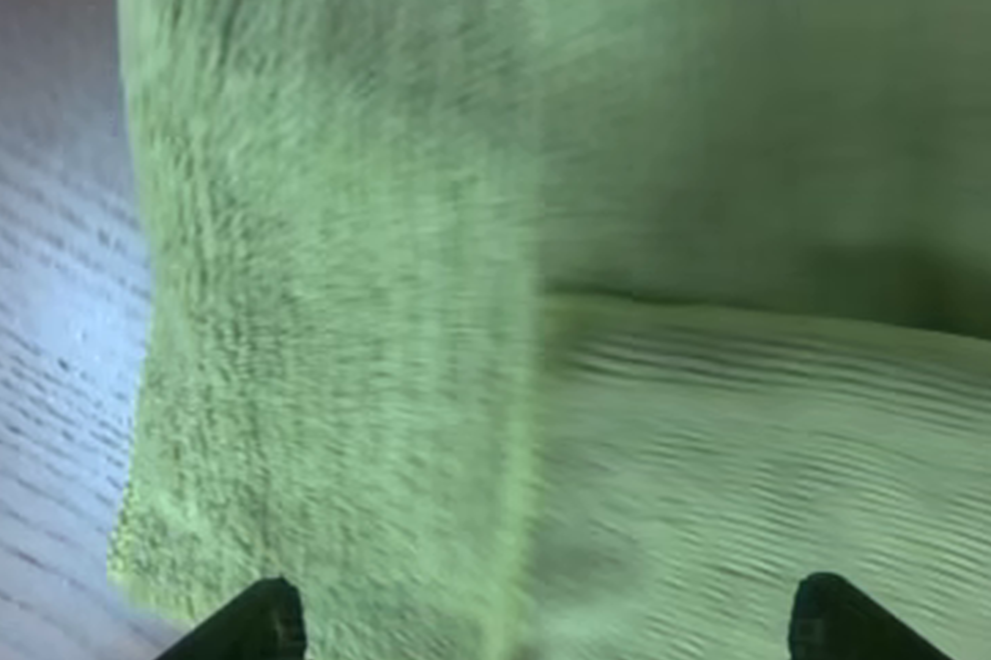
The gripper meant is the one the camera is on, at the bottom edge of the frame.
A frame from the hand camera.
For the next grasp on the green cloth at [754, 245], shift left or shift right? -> Right
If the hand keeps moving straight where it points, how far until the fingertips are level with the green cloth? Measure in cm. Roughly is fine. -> 9 cm
